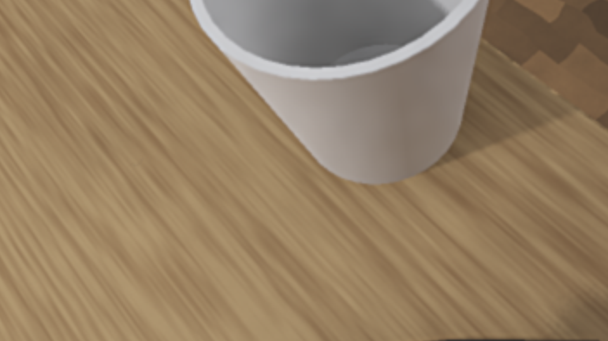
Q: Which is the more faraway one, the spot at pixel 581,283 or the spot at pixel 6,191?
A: It's the spot at pixel 6,191.
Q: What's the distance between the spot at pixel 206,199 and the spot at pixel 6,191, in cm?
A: Roughly 8.2 centimeters.
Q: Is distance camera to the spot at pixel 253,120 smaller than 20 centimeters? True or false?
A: False
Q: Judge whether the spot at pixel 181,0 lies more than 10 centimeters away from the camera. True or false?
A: True
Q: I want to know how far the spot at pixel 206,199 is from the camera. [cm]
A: 26.7 centimeters from the camera.
